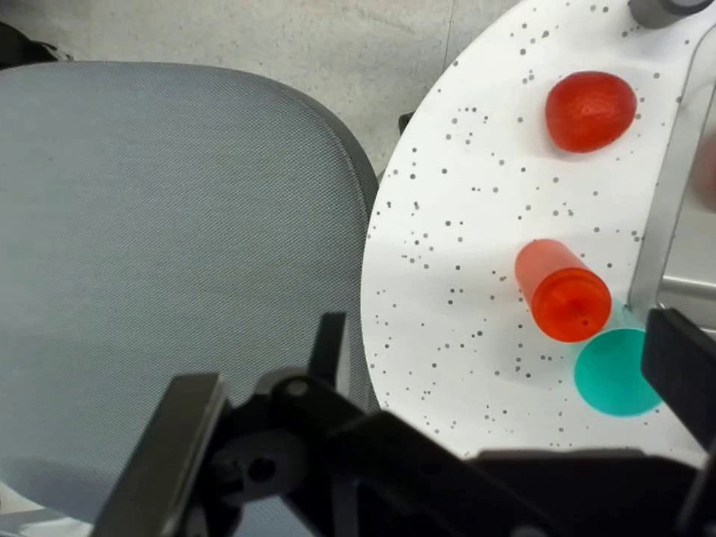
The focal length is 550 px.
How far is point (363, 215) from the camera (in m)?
0.440
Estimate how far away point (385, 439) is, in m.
0.090
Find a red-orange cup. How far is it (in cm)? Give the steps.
Pixel: (567, 295)
Edges: (533, 317), (585, 265)
Size in the image = sqrt((585 - 533)**2 + (317 - 265)**2) = 74 px
Real size ~ 3.2 cm
Depth = focal length * real size / size in the image = 550 * 3.2 / 74 = 23.8 cm
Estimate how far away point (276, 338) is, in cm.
47.7
